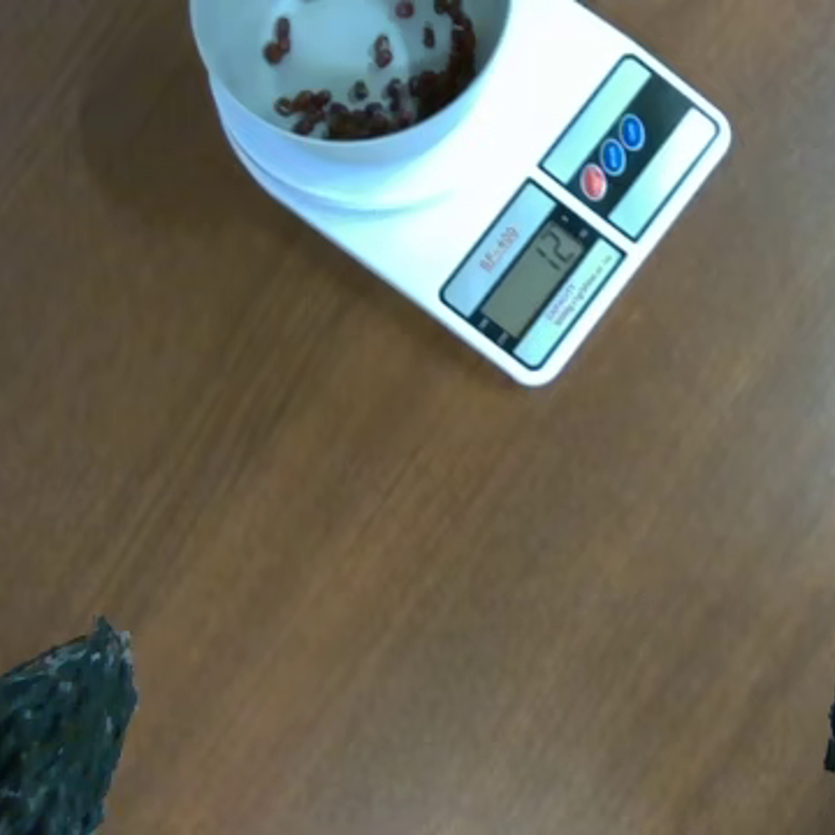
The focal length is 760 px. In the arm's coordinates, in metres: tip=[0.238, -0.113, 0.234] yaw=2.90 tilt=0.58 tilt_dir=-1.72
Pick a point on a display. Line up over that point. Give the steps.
Display: at (518, 300)
Going straight down, the gripper lands at: (522, 558)
Gap right in the picture ~ -0.002 m
Gap up in the picture ~ 0.113 m
Picture right, in the arm's axes = (cos(yaw), sin(yaw)) = (cos(2.90), sin(2.90)) = (-0.971, 0.239)
Picture up, in the arm's axes = (-sin(yaw), cos(yaw)) = (-0.239, -0.971)
Move = gap right * picture right + gap up * picture up = -0.002 * (-0.971, 0.239) + 0.113 * (-0.239, -0.971) = (-0.025, -0.110) m
Goal = tip + move = (0.238, -0.113) + (-0.025, -0.110) = (0.213, -0.223) m
Distance to move = sqrt((-0.025)**2 + (-0.110)**2) = 0.113 m
Lined up to begin with (within 0.02 m)? 0.113 >= 0.02, so no
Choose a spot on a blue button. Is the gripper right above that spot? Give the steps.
Blue button: at (629, 128)
Going straight down, the gripper lands at: (522, 558)
Gap right in the picture ~ 0.047 m
Gap up in the picture ~ 0.192 m
Picture right, in the arm's axes = (cos(yaw), sin(yaw)) = (cos(2.90), sin(2.90)) = (-0.971, 0.239)
Picture up, in the arm's axes = (-sin(yaw), cos(yaw)) = (-0.239, -0.971)
Move = gap right * picture right + gap up * picture up = 0.047 * (-0.971, 0.239) + 0.192 * (-0.239, -0.971) = (-0.092, -0.175) m
Goal = tip + move = (0.238, -0.113) + (-0.092, -0.175) = (0.146, -0.288) m
Distance to move = sqrt((-0.092)**2 + (-0.175)**2) = 0.198 m
Lined up (within 0.02 m)? 0.198 >= 0.02, so no
